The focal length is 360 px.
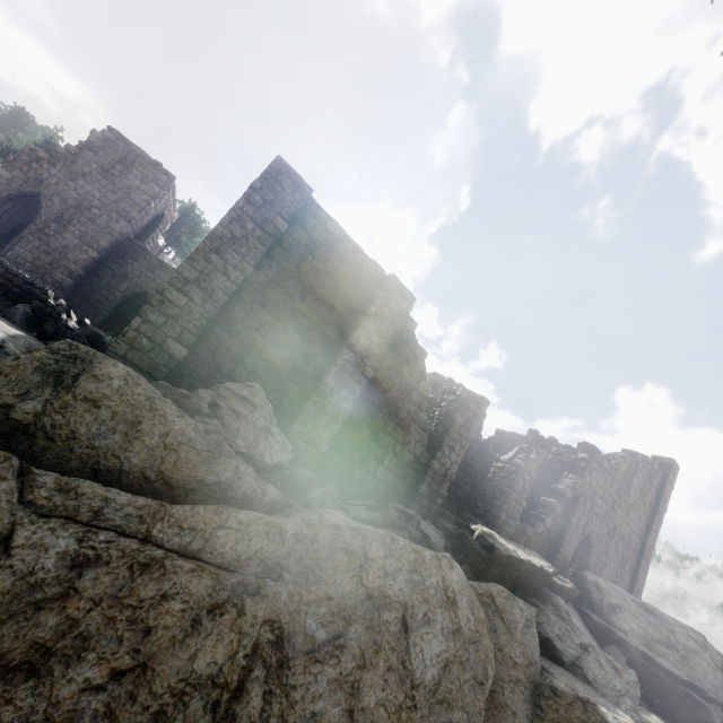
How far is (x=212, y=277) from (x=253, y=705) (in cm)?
821

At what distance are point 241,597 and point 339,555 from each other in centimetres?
177

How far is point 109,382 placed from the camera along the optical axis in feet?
20.7

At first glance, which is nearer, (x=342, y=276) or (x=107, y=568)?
(x=107, y=568)

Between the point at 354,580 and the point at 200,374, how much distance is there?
5.99 meters

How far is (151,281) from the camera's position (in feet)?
74.7

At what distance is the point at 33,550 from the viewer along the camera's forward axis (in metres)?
4.41

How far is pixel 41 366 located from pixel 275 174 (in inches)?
279

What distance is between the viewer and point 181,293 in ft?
28.5

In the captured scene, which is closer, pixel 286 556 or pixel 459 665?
pixel 286 556

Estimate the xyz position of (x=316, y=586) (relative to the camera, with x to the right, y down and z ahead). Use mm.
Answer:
(-731, 3694, 5926)

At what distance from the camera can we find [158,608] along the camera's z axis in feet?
15.5

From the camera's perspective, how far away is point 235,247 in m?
9.31

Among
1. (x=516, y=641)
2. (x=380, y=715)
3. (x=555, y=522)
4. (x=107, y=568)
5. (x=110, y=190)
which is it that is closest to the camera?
(x=107, y=568)

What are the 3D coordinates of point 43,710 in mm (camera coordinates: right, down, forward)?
(-3371, 3694, 3832)

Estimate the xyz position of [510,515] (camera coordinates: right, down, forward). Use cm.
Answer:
(630, 654, 1533)

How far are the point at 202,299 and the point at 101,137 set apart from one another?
20.2 m

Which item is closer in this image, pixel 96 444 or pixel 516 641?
pixel 96 444

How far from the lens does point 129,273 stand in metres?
22.3

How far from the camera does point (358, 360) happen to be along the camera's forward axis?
36.8 ft

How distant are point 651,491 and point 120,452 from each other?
29498mm

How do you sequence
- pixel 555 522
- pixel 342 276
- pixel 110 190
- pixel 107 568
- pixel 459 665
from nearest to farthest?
pixel 107 568 → pixel 459 665 → pixel 342 276 → pixel 555 522 → pixel 110 190

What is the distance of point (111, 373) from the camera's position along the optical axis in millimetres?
6414
